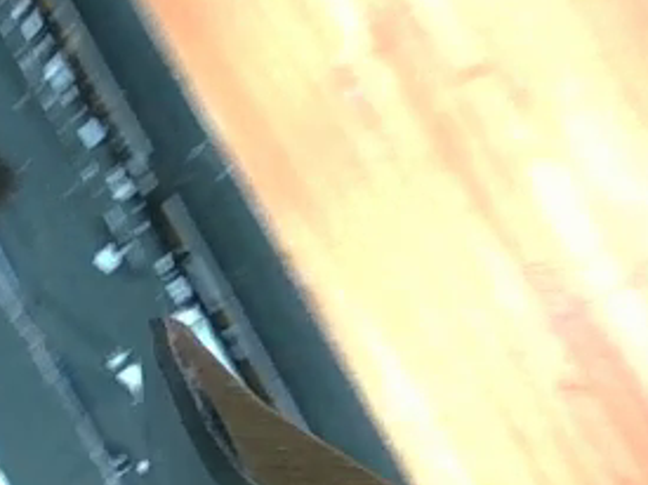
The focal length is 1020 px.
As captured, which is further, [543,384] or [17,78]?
[17,78]

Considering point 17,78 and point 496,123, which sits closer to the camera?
point 496,123

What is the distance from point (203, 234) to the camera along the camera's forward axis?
324 millimetres

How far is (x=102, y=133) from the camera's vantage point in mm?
324

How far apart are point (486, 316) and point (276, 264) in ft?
0.209

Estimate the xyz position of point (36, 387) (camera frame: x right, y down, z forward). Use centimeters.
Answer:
(-10.3, 5.3, 35.7)

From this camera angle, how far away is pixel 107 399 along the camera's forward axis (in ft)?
1.139

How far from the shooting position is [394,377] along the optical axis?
0.304 meters

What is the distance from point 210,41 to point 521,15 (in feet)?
0.281

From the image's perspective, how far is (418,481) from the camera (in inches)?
12.19

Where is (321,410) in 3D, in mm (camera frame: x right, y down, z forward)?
(-2, 51, 322)

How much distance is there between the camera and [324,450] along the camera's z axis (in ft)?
0.324

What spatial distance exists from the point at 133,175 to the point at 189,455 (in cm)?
23.0

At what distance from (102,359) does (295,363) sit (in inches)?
2.75

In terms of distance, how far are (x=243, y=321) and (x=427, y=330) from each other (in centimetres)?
6.0

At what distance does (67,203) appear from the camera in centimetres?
33.4

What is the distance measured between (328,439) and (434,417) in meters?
0.037

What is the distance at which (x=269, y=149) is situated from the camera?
0.300 m

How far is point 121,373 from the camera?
342 millimetres

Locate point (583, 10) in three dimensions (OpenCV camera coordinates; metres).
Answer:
(0.058, -0.055, 0.260)
